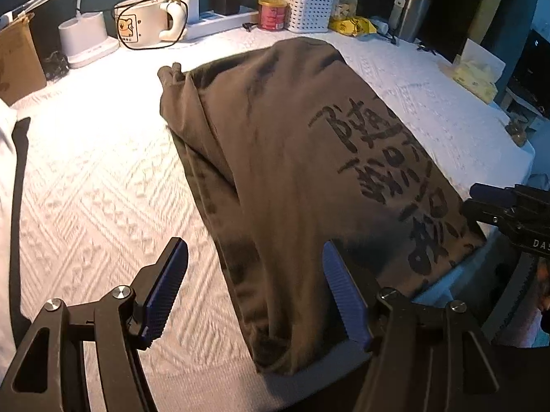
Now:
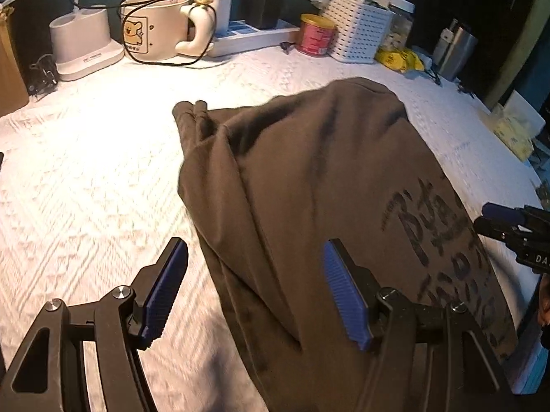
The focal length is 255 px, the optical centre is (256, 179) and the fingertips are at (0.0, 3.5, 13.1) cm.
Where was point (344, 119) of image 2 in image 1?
[283, 63]
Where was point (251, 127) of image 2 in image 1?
[209, 71]
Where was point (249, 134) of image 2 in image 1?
[207, 75]
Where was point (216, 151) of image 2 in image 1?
[185, 87]
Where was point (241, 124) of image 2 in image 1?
[201, 70]
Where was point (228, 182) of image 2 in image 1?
[191, 101]
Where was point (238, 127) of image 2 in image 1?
[199, 72]
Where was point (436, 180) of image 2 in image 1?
[367, 100]
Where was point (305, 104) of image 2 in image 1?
[252, 56]
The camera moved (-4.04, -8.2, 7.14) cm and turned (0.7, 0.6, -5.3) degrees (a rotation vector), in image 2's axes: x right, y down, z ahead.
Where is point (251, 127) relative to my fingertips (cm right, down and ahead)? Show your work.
Same point in image 1: (209, 71)
Lens distortion: too large to triangulate
Estimated depth ≈ 19.5 cm
Right of the camera = (x - centre x) × depth / focal length = (251 - 256) × 19.5 / 255 = -0.4 cm
Down from the camera = (y - centre y) × depth / focal length = (127 - 179) × 19.5 / 255 = -4.0 cm
Offset = (right, down, depth) - fingertips = (-0.4, -4.0, 19.5) - (0.0, 3.5, 13.1) = (-0.4, -7.5, 6.4) cm
Between the fingers? no
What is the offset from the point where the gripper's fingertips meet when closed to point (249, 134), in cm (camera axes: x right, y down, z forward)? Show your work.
Same point in image 1: (207, 75)
Lens distortion: too large to triangulate
Estimated depth ≈ 19.3 cm
Right of the camera = (x - centre x) × depth / focal length = (249 - 256) × 19.3 / 255 = -0.5 cm
Down from the camera = (y - centre y) × depth / focal length = (134 - 179) × 19.3 / 255 = -3.4 cm
Offset = (right, down, depth) - fingertips = (-0.5, -3.4, 19.3) - (0.0, 3.5, 13.1) = (-0.5, -6.9, 6.2) cm
Between the fingers? no
